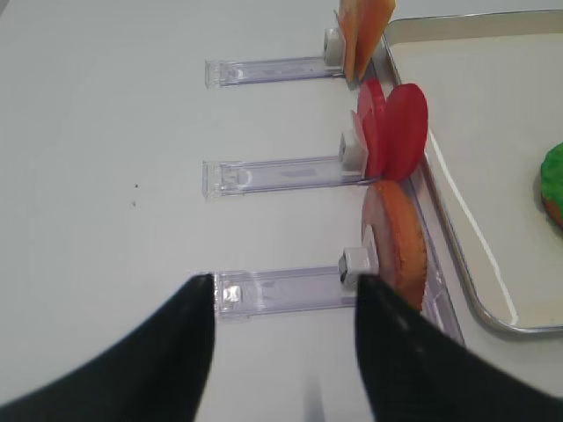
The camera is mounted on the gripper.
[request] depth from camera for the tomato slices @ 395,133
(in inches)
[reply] Maybe 13.7 in.
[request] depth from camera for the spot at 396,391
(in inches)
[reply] Maybe 3.4 in.
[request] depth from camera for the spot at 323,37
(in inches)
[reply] Maybe 20.4 in.
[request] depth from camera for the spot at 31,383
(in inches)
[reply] Maybe 11.7 in.
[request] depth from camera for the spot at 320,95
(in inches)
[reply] Maybe 18.2 in.
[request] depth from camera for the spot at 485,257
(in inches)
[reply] Maybe 13.6 in.
